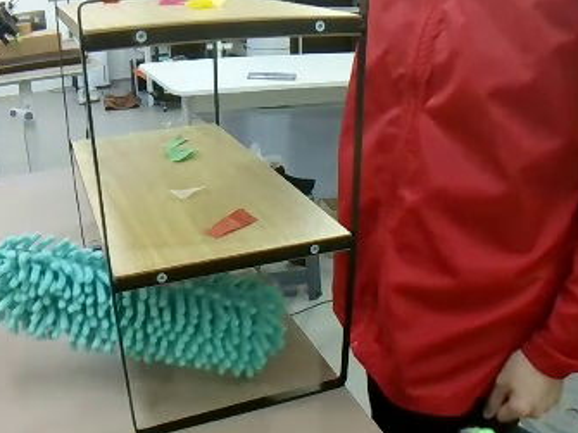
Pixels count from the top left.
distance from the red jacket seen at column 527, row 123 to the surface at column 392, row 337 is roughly 0.275 m
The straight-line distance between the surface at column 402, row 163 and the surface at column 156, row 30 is 0.308 m.
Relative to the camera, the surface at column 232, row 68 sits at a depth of 2.265 m.
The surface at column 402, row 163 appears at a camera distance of 0.619 m.
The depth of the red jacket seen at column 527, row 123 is 0.512 m.
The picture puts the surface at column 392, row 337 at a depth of 0.659 m.
